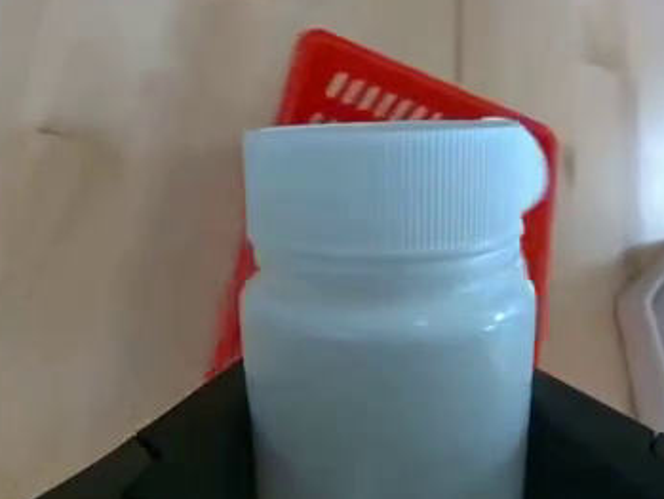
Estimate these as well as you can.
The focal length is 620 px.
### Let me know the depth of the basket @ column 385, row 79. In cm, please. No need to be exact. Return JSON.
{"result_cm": 23}

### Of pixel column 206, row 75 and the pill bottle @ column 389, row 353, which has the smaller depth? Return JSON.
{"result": "pill bottle @ column 389, row 353"}

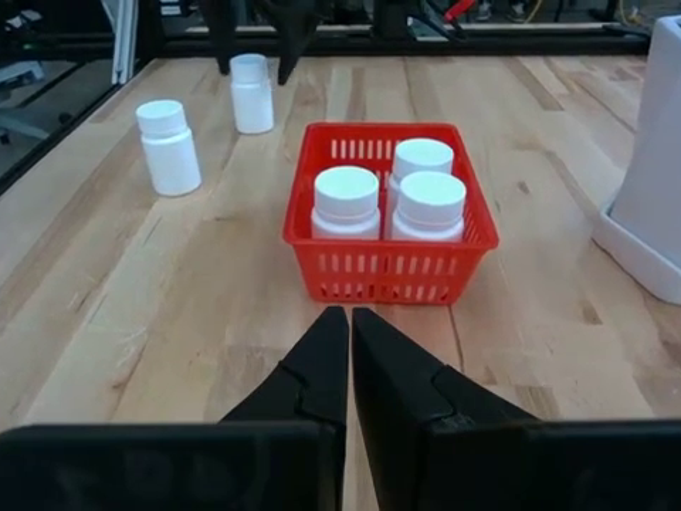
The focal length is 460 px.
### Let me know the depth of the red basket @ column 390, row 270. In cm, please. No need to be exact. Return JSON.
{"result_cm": 26}

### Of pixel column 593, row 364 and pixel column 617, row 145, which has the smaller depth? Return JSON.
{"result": "pixel column 593, row 364"}

